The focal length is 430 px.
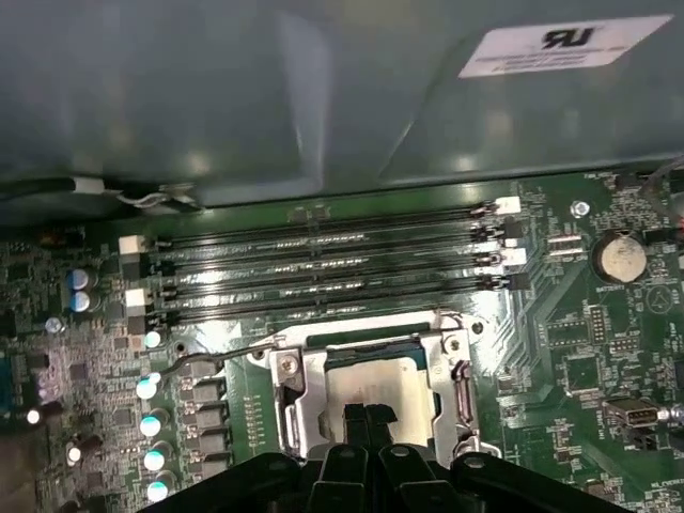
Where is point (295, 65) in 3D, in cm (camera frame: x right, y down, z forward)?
(-0.8, -3.5, 7.5)

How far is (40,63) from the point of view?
7.0cm

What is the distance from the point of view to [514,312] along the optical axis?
184 millimetres

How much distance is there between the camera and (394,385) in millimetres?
172

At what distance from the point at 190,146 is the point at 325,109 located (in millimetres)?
46

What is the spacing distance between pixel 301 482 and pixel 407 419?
0.08 metres

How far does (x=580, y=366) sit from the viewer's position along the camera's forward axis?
0.607 feet

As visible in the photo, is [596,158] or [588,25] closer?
[588,25]

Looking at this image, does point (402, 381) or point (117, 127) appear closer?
point (117, 127)

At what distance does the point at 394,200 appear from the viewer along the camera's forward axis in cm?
18.1

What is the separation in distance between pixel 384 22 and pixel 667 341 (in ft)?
0.66

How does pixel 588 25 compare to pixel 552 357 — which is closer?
pixel 588 25

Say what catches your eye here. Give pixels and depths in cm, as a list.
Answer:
- coin battery (617, 258): 18.0 cm
- case wall (322, 96): 8.5 cm
- cpu cover (305, 404): 17.2 cm

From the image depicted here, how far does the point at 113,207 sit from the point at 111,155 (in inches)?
2.12

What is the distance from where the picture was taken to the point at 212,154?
12.6 centimetres

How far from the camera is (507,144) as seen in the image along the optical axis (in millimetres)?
136

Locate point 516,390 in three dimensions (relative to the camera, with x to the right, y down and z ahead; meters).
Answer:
(0.077, 0.056, 0.183)

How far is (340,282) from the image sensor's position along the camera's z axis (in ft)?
0.59
